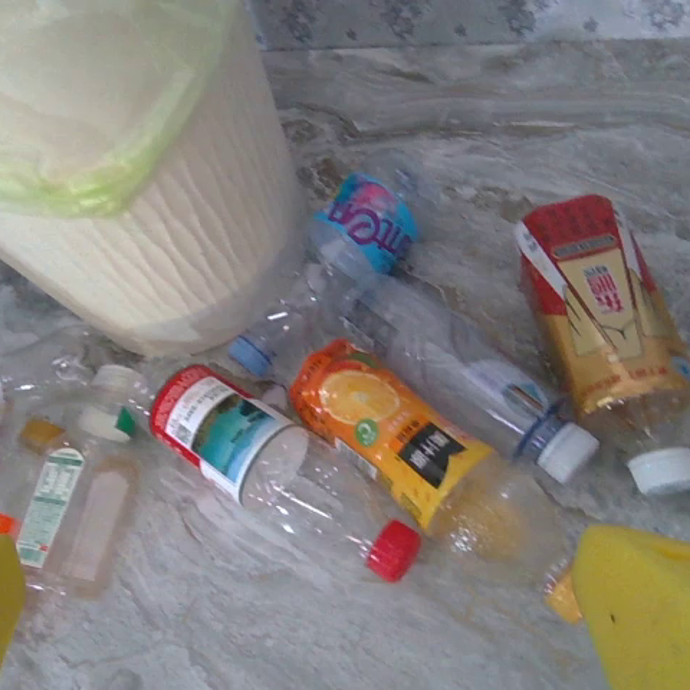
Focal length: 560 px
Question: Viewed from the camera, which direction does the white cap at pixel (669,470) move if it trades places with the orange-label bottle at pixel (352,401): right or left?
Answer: left

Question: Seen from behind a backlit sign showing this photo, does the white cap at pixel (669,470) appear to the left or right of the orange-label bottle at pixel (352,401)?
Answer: left

